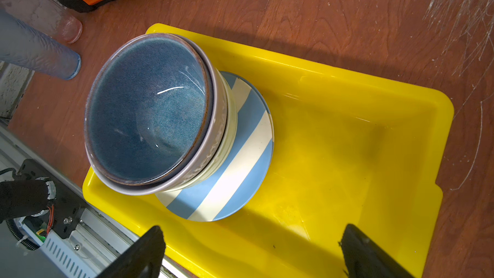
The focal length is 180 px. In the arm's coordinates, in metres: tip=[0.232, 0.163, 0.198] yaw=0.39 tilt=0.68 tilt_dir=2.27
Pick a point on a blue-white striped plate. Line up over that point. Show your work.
Blue-white striped plate: pixel (210, 200)
Spot straight below the gripper: (280, 188)
Gap right in the picture: about -0.091 m
Gap up in the picture: about -0.012 m
Picture right, in the arm's axes = (cos(yaw), sin(yaw)) = (cos(0.39), sin(0.39)) = (0.925, 0.380)
Picture up, in the arm's axes = (-sin(yaw), cos(yaw)) = (-0.380, 0.925)
Move = gap right * picture right + gap up * picture up = -0.091 * (0.925, 0.380) + (-0.012) * (-0.380, 0.925) = (-0.080, -0.046) m
New position = tip + move = (0.232, 0.163) + (-0.080, -0.046) = (0.152, 0.117) m
Distance to move = sqrt((-0.080)^2 + (-0.046)^2) = 0.092 m
Lined up before moving (within 0.02 m)? 0.092 >= 0.02, so no
